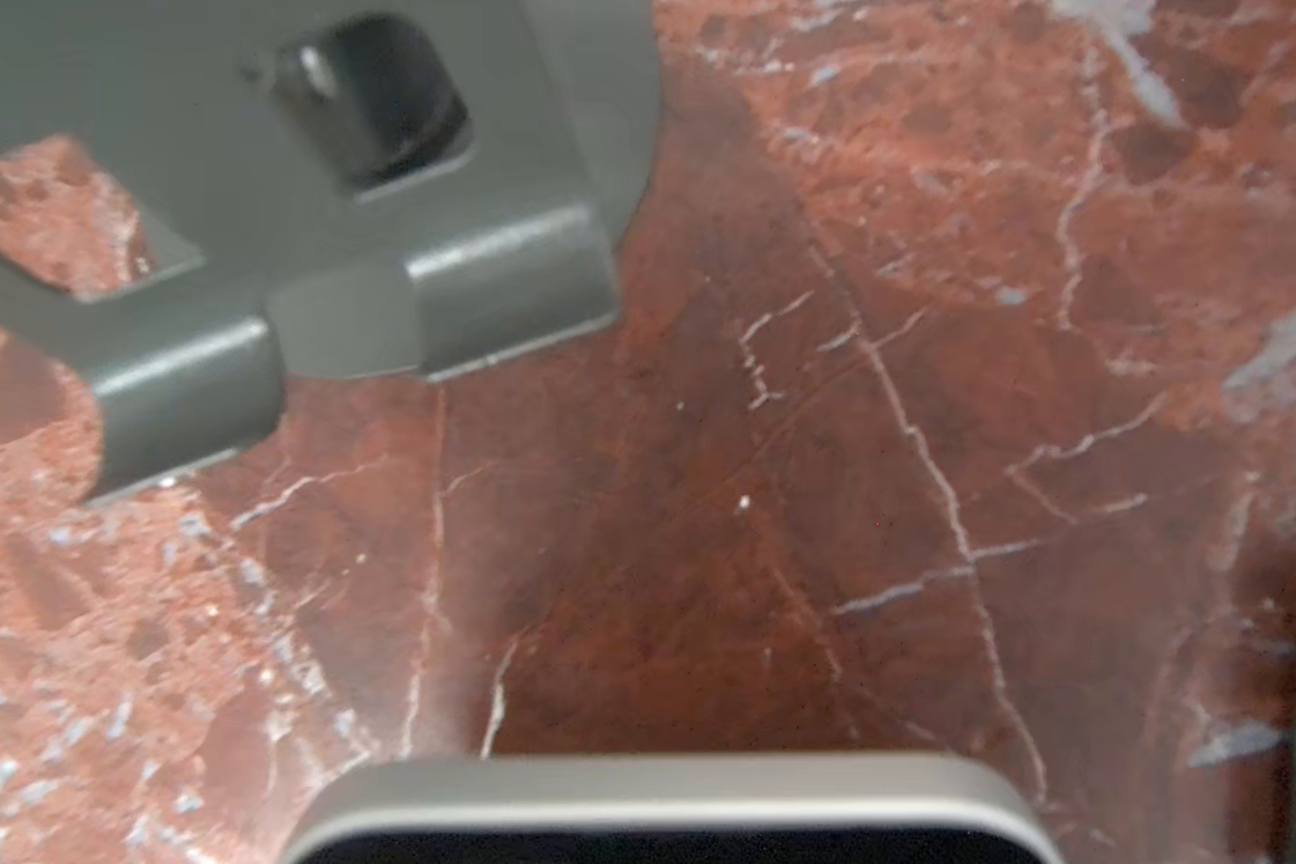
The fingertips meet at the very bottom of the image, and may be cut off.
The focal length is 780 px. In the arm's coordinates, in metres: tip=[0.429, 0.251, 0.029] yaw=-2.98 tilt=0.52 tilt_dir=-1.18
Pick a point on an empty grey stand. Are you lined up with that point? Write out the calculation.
Empty grey stand: pixel (117, 15)
Spot straight below the gripper: (663, 795)
Error right in the image ≈ -0.031 m
Error up in the image ≈ 0.074 m
Image right, in the arm's axes = (cos(yaw), sin(yaw)) = (cos(-2.98), sin(-2.98)) = (-0.987, -0.161)
Image up, in the arm's axes = (-sin(yaw), cos(yaw)) = (0.161, -0.987)
Move = error right × image right + error up × image up = -0.031 × (-0.987, -0.161) + 0.074 × (0.161, -0.987) = (0.043, -0.068) m
New position = tip + move = (0.429, 0.251) + (0.043, -0.068) = (0.472, 0.183) m
Distance to move = √(0.043² + (-0.068)²) = 0.080 m
Lined up (within 0.02 m)? 0.080 ≥ 0.02, so no
